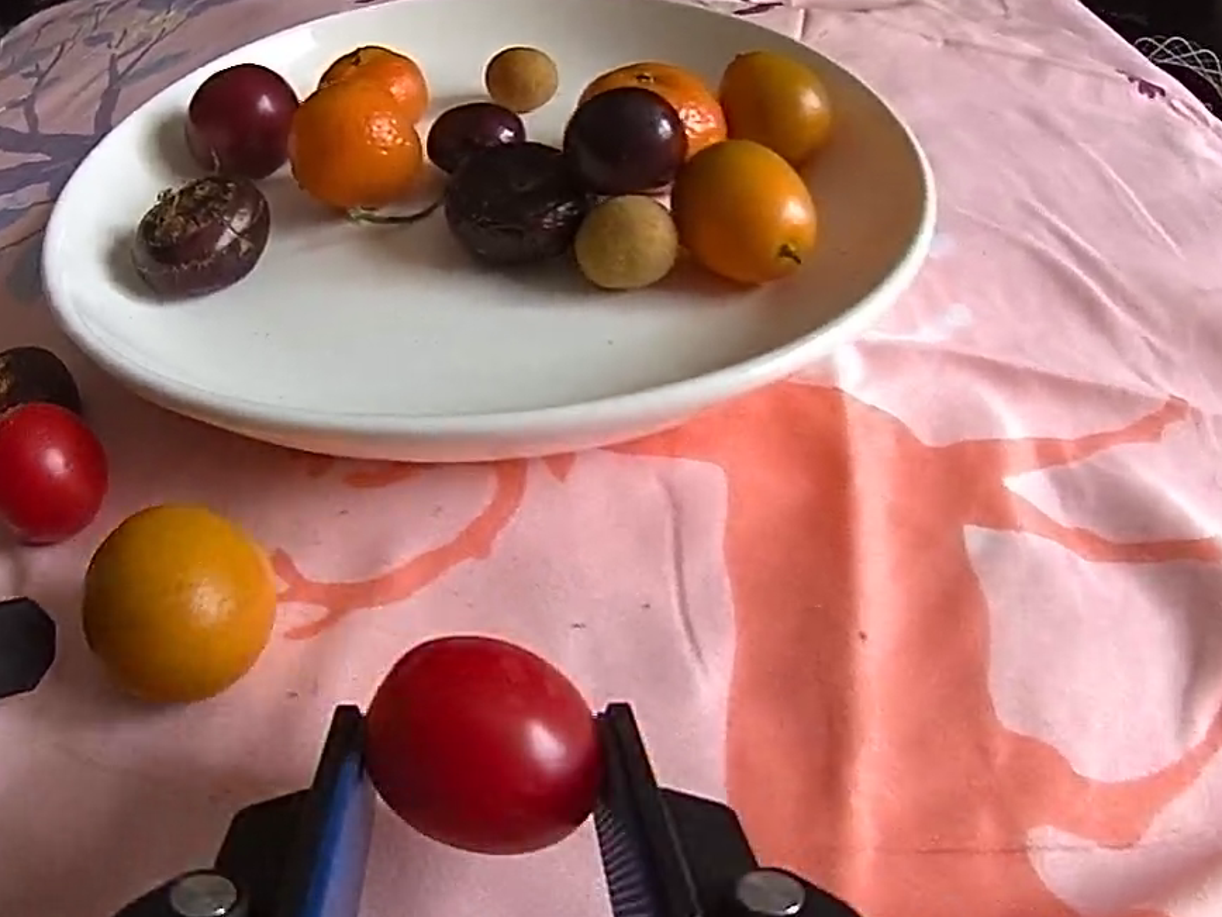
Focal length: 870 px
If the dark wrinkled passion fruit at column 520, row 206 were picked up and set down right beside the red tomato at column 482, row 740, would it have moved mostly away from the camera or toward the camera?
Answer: Toward the camera
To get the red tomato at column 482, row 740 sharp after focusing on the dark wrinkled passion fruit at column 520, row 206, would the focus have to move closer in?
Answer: Yes
